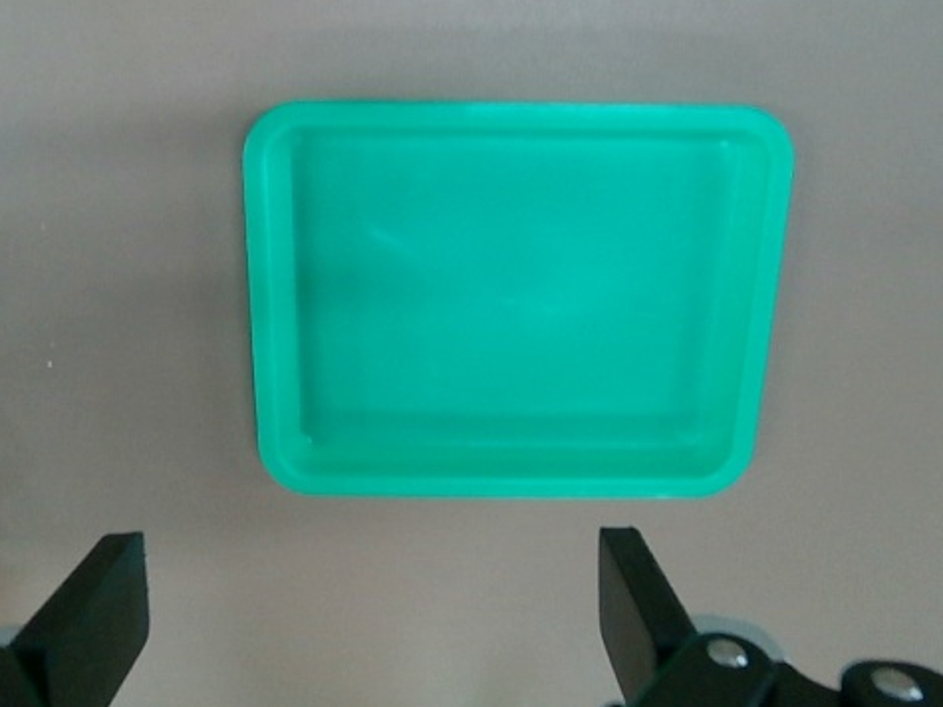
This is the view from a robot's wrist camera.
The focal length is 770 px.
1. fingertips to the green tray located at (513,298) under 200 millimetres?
No.
